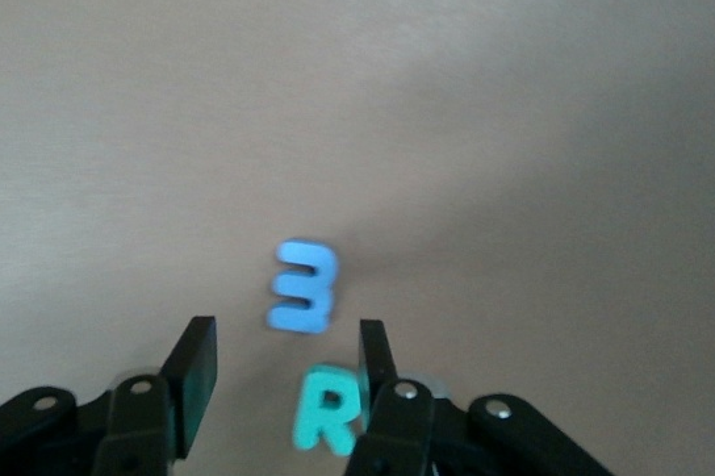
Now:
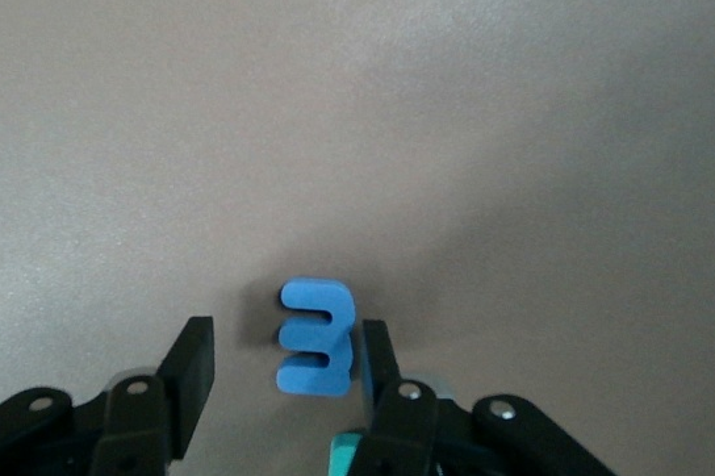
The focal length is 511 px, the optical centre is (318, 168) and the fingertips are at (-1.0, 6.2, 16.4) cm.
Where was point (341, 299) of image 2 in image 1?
[326, 257]
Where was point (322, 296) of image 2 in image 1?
[309, 254]
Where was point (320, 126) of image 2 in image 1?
[319, 124]
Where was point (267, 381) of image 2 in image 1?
[257, 321]
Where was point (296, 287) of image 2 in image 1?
[286, 245]
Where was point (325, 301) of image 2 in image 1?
[311, 258]
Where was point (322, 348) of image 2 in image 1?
[306, 294]
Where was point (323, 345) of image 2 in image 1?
[307, 292]
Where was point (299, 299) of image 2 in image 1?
[288, 254]
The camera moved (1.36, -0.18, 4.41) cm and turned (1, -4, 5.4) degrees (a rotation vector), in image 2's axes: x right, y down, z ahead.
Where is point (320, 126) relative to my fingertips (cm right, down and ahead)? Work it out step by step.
Match in image 1: (319, 124)
Lens distortion: small
With the camera's turn undone = (319, 124) rotated by (-1, 4, -5.4) degrees = (351, 131)
Disparity in x = 351 - 320 = 31 px
Pixels from centre = 351 - 318 = 33 px
Depth = (focal length * move right - pixels from centre * move ahead) / disparity = (511 * 1.36 - 33 * 4.41) / 31 = (694.96 - 145.53) / 31 = 549.43 / 31 = 17.7 cm
Right of the camera = (x - centre x) * depth / focal length = (320 - 318) * 17.7 / 511 = 0.1 cm
Down from the camera = (y - centre y) * depth / focal length = (126 - 168) * 17.7 / 511 = -1.5 cm
From the fingertips = (right, down, depth) - fingertips = (0.1, -1.5, 17.7) - (-1.0, 6.2, 16.4) = (1.1, -7.7, 1.3) cm
Between the fingers? no
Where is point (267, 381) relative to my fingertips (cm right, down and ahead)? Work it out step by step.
Match in image 1: (257, 321)
Lens distortion: small
With the camera's turn undone = (257, 321) rotated by (-1, 4, -5.4) degrees = (308, 333)
Disparity in y = 333 - 381 = -48 px
Pixels from centre = 333 - 168 = 165 px
Depth = (focal length * move down - pixels from centre * move ahead) / disparity = (511 * (-0.18) - 165 * 4.41) / (-48) = (-91.98 - 727.65) / (-48) = -819.63 / (-48) = 17.1 cm
Right of the camera = (x - centre x) * depth / focal length = (267 - 318) * 17.1 / 511 = -1.7 cm
Down from the camera = (y - centre y) * depth / focal length = (381 - 168) * 17.1 / 511 = 7.1 cm
From the fingertips = (right, down, depth) - fingertips = (-1.7, 7.1, 17.1) - (-1.0, 6.2, 16.4) = (-0.7, 0.9, 0.7) cm
Between the fingers? maybe
